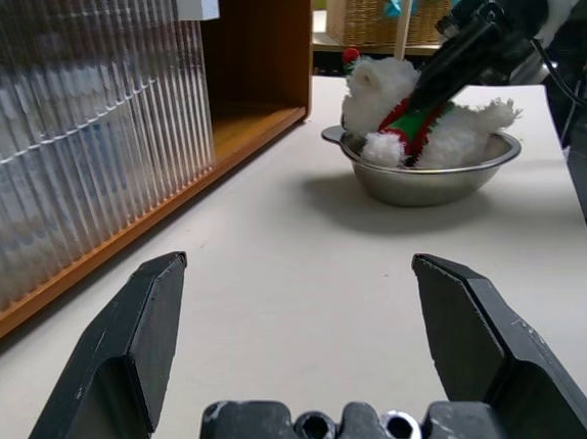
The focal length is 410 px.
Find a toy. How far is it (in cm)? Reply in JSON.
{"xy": [443, 137], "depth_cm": 30.2}
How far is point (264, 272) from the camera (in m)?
0.258
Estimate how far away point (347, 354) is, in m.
0.199
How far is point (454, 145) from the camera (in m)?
0.301
